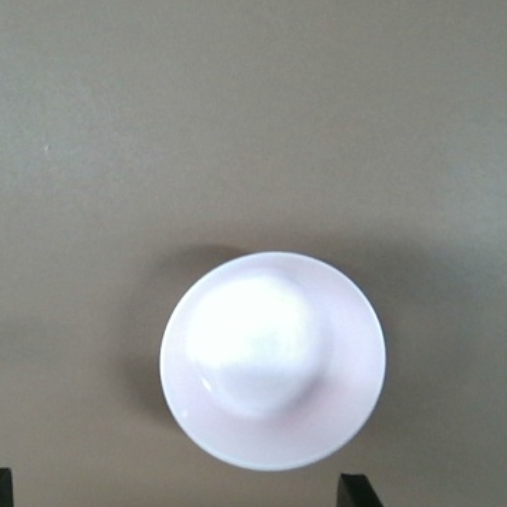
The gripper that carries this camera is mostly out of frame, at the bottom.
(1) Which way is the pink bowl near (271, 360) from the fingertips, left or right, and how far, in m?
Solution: right: 0.047
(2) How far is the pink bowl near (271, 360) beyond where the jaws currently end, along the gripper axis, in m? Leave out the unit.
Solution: 0.170
